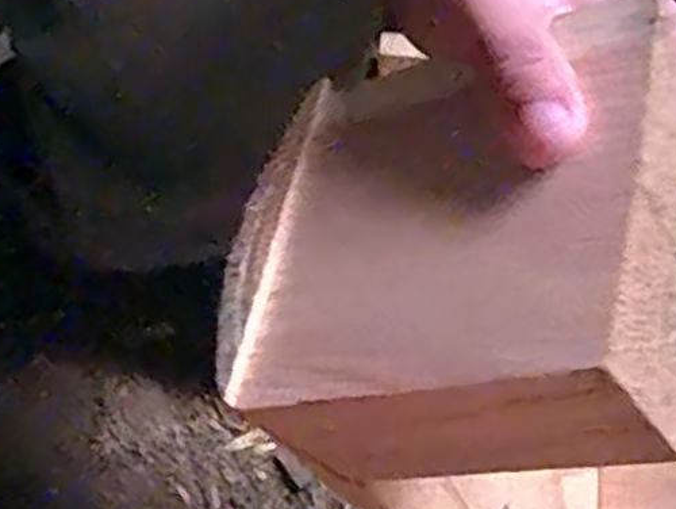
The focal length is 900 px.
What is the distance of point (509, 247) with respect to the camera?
0.699ft

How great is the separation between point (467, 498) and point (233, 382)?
0.391 ft

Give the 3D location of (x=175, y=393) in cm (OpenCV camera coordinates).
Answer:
(-9.0, 7.8, 51.5)

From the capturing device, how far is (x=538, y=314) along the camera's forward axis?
194 millimetres

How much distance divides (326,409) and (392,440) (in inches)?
0.96

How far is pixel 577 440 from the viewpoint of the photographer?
0.688ft

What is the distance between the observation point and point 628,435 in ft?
0.649

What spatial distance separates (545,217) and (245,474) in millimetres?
321

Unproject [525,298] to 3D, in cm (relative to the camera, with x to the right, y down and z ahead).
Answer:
(4.2, 1.0, 20.0)

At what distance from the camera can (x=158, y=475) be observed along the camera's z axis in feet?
1.612

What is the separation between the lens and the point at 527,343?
19.1 centimetres

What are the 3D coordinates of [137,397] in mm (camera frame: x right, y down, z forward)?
(-111, 80, 515)

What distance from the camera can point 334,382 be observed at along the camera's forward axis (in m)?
0.218

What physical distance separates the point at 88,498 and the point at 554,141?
36.4cm

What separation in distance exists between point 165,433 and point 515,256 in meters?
0.339

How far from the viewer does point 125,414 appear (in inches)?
20.10

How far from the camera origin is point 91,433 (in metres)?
0.504
